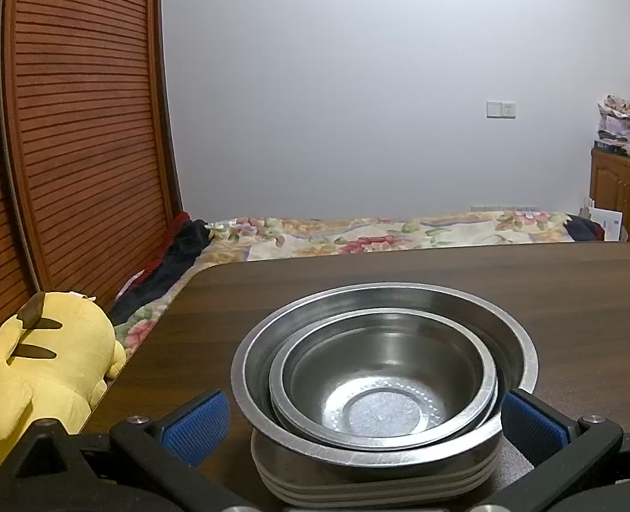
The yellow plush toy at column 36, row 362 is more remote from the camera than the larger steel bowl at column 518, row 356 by 35.2 cm.
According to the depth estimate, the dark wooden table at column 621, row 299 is 36.8 cm from the camera.
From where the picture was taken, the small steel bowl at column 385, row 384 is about 26.6 cm away.
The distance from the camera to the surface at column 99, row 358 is 65.6 cm.
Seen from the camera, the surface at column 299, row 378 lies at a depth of 25.4 cm.
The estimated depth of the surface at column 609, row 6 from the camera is 164.3 cm.
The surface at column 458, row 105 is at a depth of 201.0 cm.
